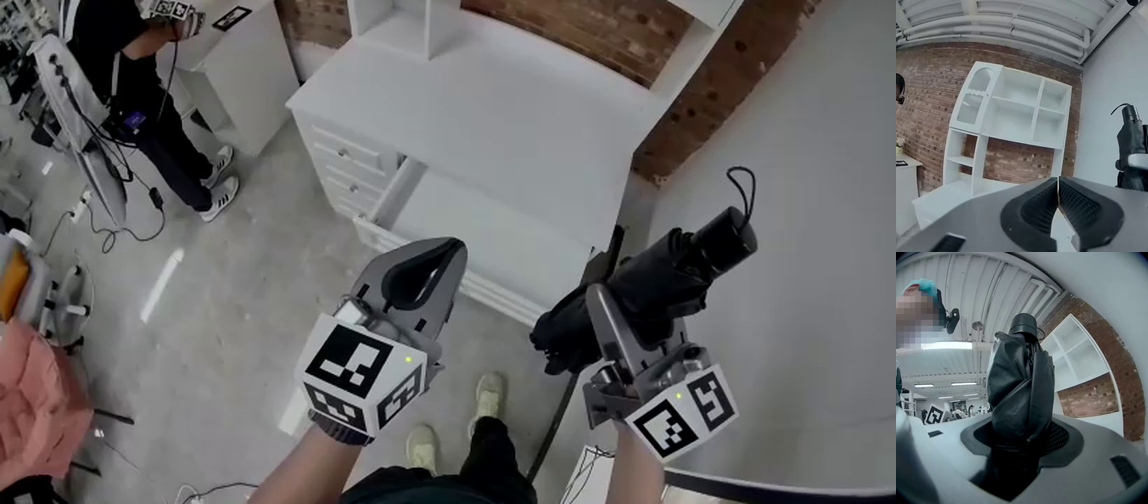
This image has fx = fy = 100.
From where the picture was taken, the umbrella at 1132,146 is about 4.5 in away.
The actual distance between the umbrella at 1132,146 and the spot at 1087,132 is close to 38.3 in.
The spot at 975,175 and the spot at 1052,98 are 42.6 in apart.
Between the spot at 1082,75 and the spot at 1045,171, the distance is 59.3 in.
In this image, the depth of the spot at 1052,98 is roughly 43.6 in.
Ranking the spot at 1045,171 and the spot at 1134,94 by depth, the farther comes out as the spot at 1045,171.
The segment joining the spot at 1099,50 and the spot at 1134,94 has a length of 38.2 in.
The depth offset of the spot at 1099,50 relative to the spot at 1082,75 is -15.7 in.
